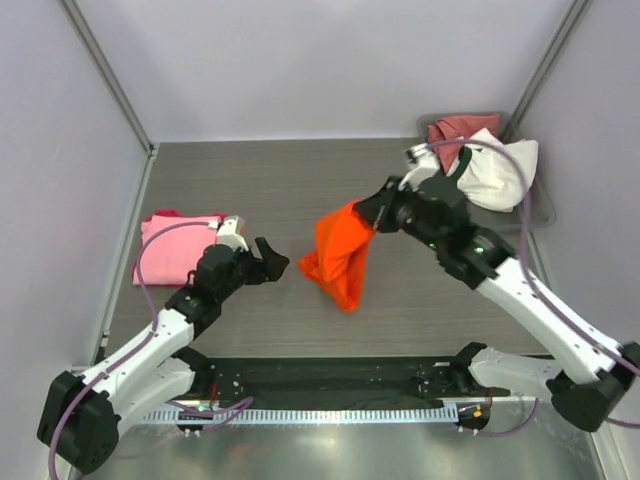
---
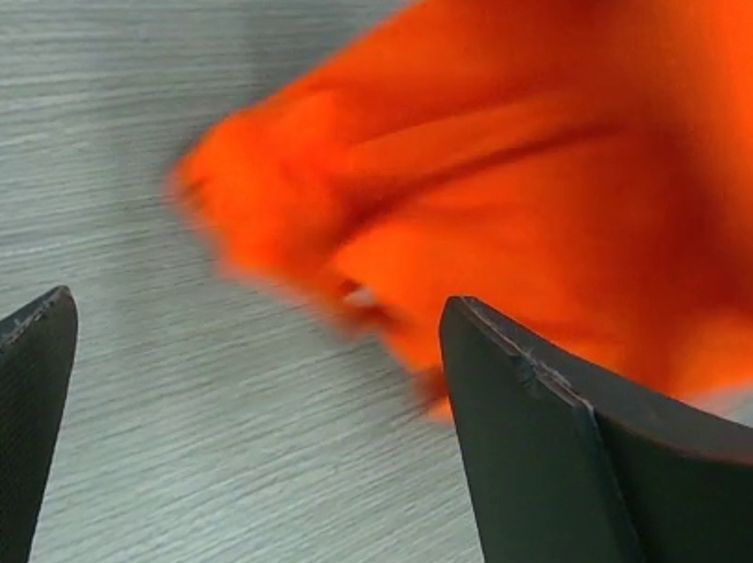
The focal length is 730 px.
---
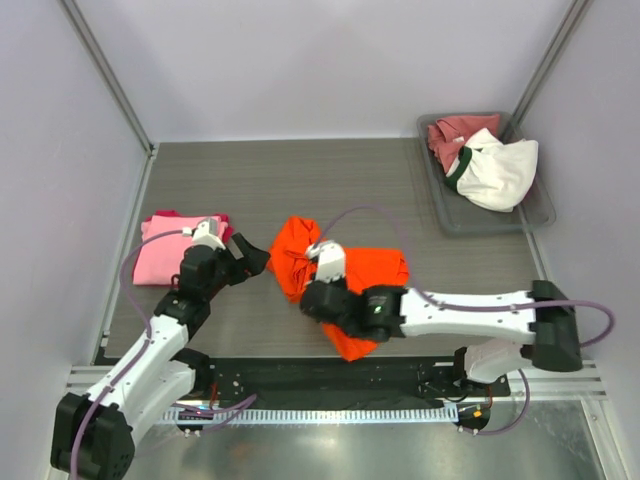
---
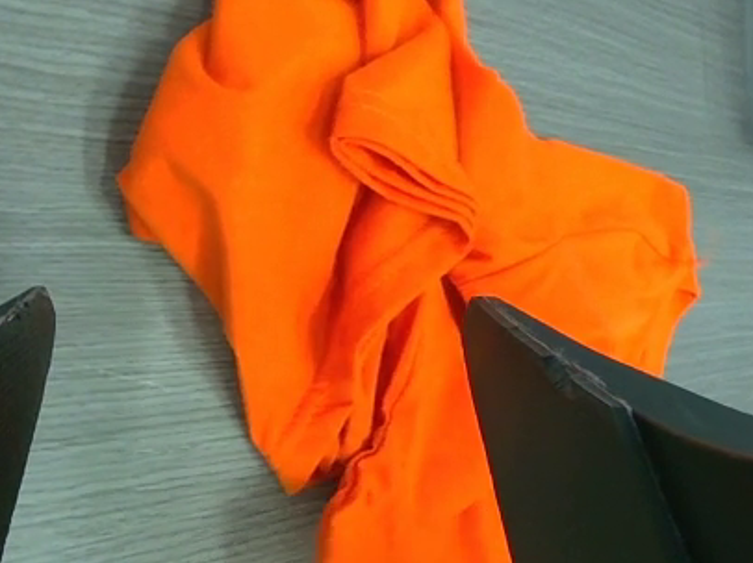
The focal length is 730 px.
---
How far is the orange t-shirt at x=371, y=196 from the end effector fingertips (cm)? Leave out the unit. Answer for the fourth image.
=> 12.1
